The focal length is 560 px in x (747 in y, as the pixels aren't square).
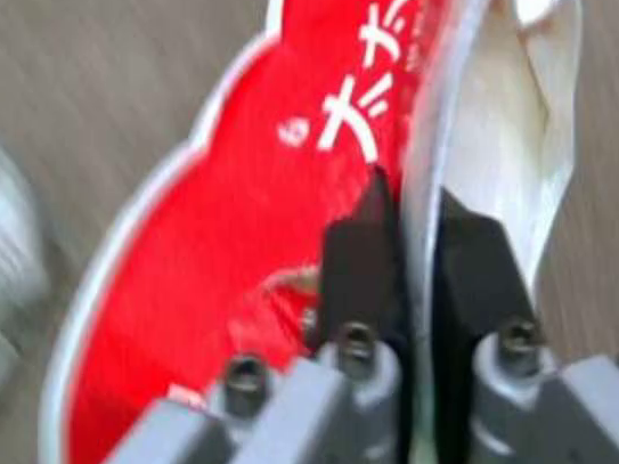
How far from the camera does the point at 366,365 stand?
3.63 inches

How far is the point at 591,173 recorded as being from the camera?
20.7 cm

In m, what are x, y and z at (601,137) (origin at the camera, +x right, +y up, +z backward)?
(0.117, 0.029, -0.211)

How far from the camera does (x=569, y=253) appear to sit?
19.9 cm

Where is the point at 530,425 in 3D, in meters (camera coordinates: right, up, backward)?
(0.035, -0.023, -0.085)

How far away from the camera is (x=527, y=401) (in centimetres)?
8.5

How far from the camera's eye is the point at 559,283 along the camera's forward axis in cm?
19.7

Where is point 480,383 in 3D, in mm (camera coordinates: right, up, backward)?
(28, -19, -90)

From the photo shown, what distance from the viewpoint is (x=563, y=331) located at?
7.47 inches

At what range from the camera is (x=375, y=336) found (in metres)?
0.097

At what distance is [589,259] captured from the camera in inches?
7.72

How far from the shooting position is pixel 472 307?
99 millimetres
